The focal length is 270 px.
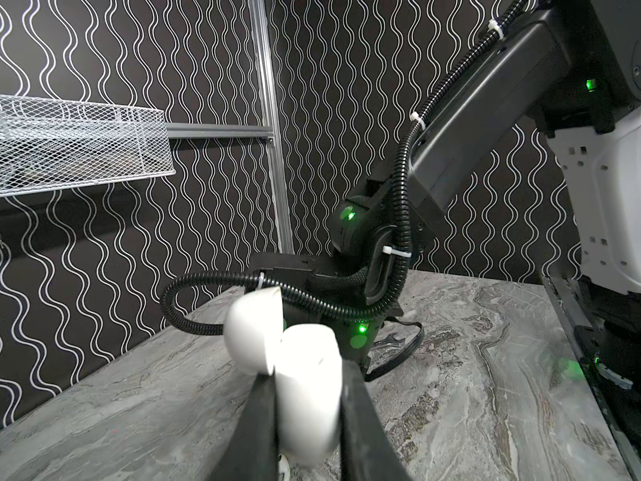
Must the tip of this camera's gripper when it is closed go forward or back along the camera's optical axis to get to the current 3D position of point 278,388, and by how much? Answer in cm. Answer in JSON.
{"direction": "back", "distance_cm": 1.8}

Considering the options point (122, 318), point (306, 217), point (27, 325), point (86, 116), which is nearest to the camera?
point (27, 325)

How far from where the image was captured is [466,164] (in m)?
0.221

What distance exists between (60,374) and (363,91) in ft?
2.815

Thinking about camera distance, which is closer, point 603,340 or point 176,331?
point 603,340

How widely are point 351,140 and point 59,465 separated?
31.40 inches

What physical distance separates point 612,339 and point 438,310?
24.0cm

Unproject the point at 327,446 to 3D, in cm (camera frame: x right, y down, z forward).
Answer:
(0.1, 4.4, 6.4)

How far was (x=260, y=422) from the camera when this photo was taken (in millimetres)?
67

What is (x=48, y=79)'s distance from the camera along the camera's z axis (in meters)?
0.424

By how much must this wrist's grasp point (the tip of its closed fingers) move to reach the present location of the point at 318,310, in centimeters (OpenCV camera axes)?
(0.1, 0.3, 10.9)

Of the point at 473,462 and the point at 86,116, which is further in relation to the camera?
the point at 86,116

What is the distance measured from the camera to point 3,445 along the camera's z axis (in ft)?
1.187

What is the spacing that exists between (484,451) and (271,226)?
2.525 ft

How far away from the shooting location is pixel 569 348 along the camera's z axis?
43.9 centimetres

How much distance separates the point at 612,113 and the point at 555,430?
1.047 feet

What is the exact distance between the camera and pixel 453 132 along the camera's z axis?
0.692ft

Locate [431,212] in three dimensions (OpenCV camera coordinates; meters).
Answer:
(0.088, -0.022, 0.215)

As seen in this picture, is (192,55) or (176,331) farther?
(192,55)

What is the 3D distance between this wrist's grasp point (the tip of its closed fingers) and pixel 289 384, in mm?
22

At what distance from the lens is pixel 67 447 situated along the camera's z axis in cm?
35.2

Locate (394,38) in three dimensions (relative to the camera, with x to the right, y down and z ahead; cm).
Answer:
(17.9, -45.9, 63.3)

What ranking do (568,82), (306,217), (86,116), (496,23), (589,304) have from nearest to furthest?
(496,23) → (568,82) → (589,304) → (86,116) → (306,217)

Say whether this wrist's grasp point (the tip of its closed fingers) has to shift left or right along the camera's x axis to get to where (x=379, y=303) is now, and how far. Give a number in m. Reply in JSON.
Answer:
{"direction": "right", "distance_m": 0.047}

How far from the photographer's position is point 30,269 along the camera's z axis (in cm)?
42.6

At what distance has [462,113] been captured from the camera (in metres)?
0.209

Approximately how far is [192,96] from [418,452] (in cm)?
78.4
